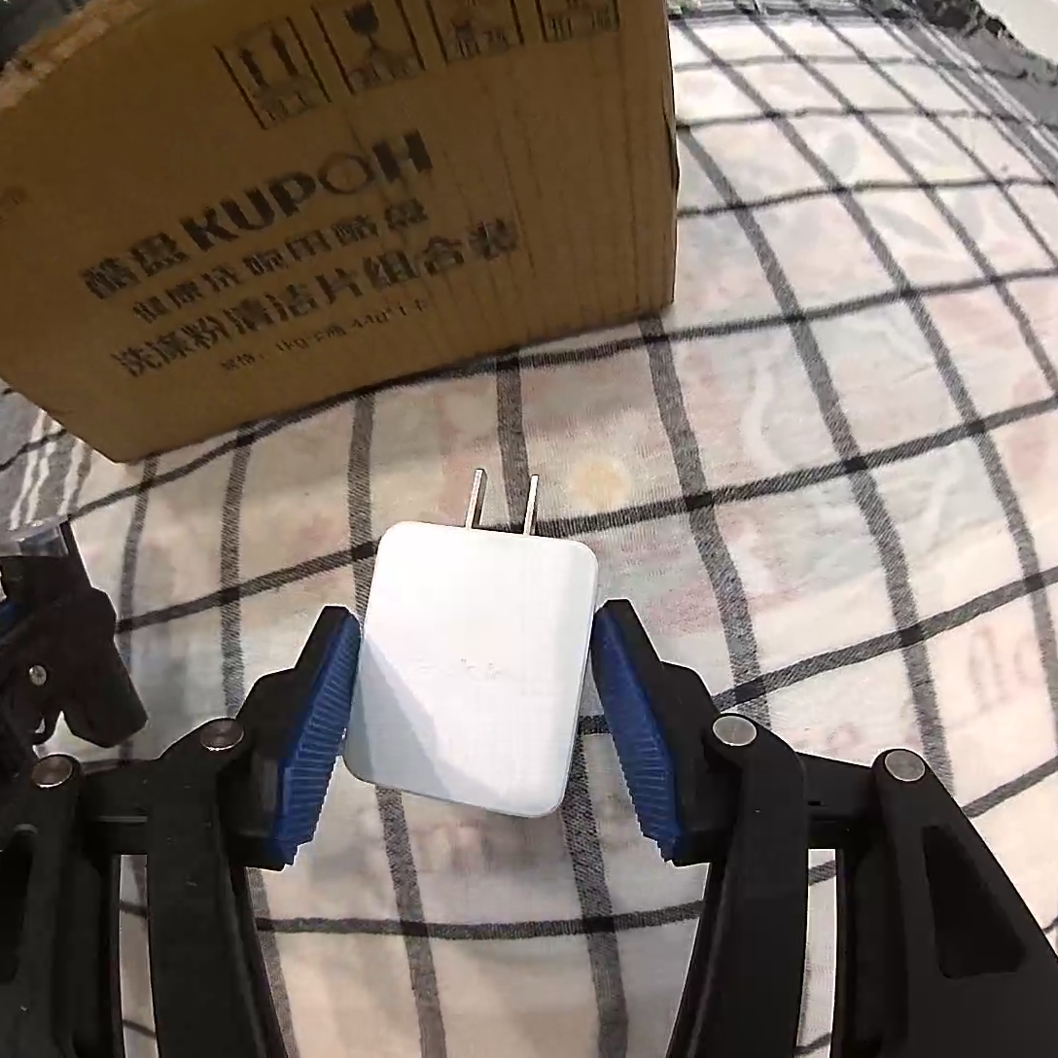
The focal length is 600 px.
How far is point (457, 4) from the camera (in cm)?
9.3
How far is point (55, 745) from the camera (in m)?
0.181
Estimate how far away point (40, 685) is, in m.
0.113
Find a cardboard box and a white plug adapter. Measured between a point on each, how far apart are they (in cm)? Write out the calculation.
Cardboard box: pixel (369, 133), depth ≈ 11.8 cm
White plug adapter: pixel (476, 625), depth ≈ 10.8 cm
Difference in the image plane ≈ 10.6 cm
Depth difference = 11.8 - 10.8 = 1.0 cm
Distance = √(difference in the image plane² + depth difference²) = √(10.6² + 1.0²) = 10.6 cm
